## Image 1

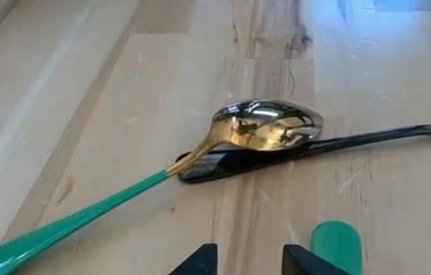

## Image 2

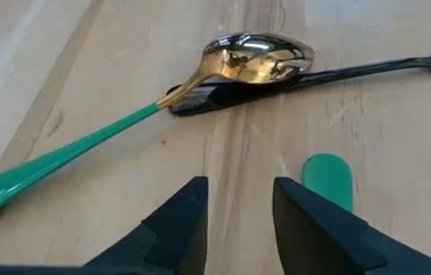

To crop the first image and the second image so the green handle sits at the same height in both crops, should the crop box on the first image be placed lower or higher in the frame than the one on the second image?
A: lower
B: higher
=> A
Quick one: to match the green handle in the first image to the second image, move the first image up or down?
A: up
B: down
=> A
